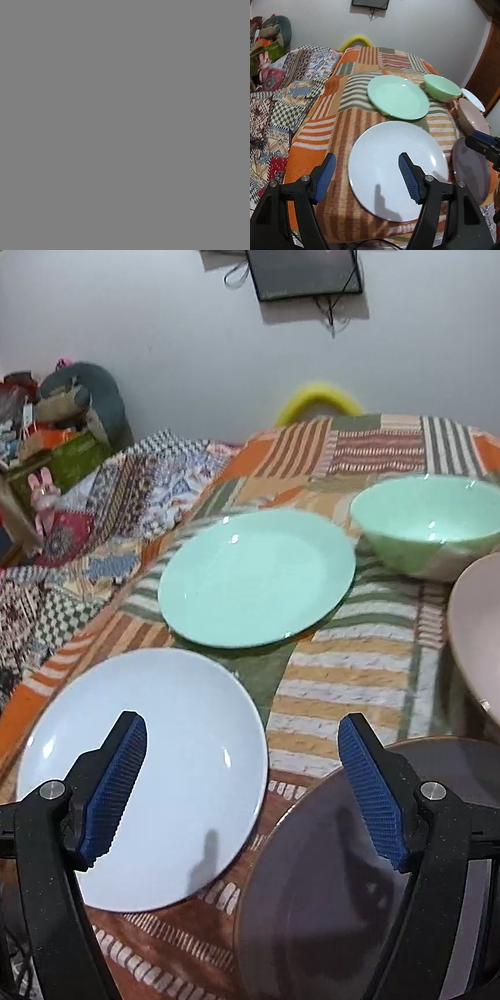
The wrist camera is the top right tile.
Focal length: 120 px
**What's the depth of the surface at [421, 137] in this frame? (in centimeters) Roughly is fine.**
approximately 24 cm

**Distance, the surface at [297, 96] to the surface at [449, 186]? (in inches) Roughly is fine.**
approximately 23 in

